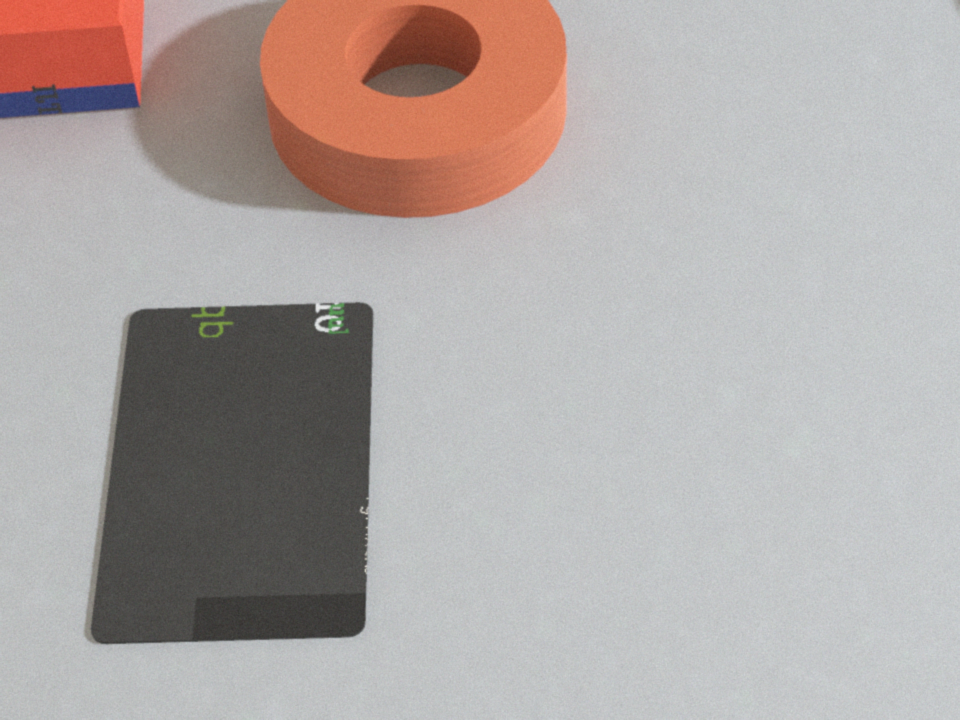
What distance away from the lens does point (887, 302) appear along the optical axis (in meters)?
0.449

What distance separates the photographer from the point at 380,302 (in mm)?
454

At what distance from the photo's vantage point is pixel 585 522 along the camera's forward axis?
0.415 metres

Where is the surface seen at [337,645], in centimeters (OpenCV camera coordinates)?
(-2.8, 5.6, 39.8)

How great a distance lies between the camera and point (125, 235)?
1.539 feet

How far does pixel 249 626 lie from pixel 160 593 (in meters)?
0.020

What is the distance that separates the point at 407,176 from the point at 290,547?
95mm

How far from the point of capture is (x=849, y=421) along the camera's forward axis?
42.9 centimetres

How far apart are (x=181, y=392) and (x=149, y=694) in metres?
0.073

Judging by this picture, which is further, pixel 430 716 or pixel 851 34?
pixel 851 34

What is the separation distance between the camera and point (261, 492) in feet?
1.381

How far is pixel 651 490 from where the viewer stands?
1.375 feet

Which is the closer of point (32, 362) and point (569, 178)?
point (32, 362)

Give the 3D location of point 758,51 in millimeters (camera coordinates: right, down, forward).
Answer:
(68, -76, 502)

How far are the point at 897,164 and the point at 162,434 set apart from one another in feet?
0.593

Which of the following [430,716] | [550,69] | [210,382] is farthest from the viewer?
[550,69]

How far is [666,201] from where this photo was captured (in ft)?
1.544

